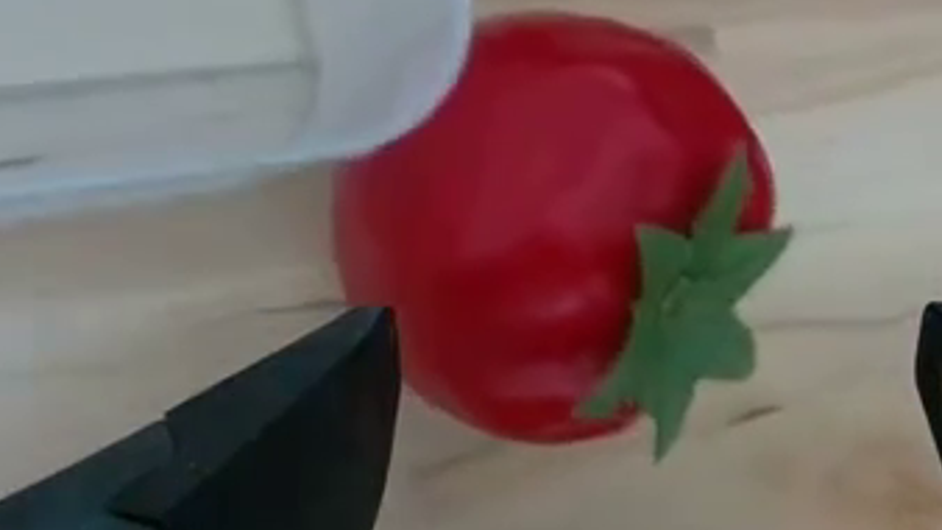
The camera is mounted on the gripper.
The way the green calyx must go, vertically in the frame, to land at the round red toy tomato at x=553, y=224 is up.
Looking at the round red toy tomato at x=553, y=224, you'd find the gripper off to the right in this shot.
